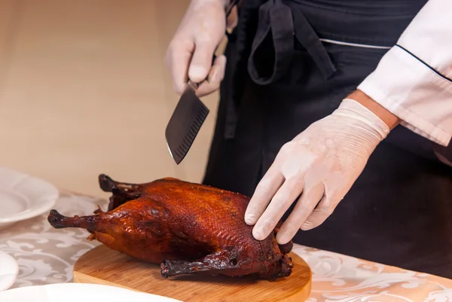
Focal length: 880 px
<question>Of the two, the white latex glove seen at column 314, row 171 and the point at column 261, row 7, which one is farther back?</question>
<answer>the point at column 261, row 7</answer>
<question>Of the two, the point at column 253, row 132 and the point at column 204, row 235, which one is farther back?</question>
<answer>the point at column 253, row 132</answer>
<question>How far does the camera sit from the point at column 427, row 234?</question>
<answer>1.25 m</answer>
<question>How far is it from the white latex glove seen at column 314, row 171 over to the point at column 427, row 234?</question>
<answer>0.31 m</answer>
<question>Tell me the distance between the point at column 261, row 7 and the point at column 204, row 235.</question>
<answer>0.42 m</answer>
